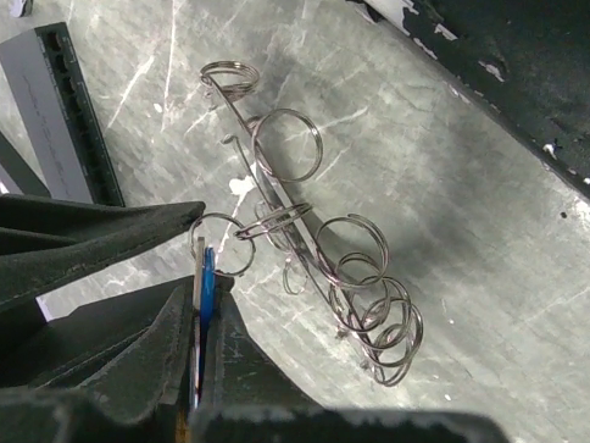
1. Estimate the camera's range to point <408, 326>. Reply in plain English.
The z-distance from the camera to point <408, 326> is 0.255 meters.
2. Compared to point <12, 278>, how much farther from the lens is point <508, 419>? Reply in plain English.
Taking point <12, 278> as the reference, point <508, 419> is farther away by 0.109 meters.
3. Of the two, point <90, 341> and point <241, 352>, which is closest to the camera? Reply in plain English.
The nearer to the camera, of point <90, 341> and point <241, 352>, is point <241, 352>.
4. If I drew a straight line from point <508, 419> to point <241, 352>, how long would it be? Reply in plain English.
Straight-line distance, point <508, 419> to point <241, 352>: 0.186 meters.
